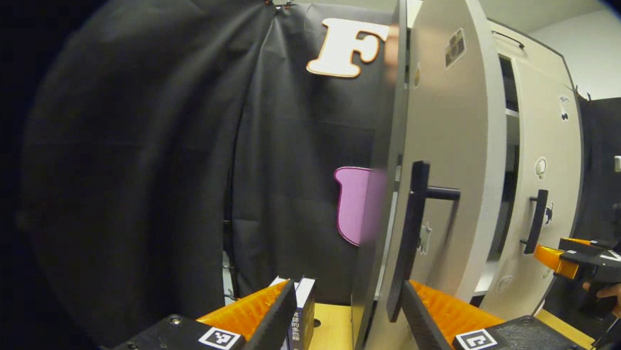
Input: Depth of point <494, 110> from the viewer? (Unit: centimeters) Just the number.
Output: 9.6
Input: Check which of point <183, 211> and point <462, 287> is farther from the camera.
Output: point <183, 211>
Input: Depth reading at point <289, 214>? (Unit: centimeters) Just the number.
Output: 71.1
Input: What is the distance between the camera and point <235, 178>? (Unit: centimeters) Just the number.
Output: 65.4
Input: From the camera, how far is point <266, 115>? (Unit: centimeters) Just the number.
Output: 67.7
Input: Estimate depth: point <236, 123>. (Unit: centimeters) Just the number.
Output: 62.1
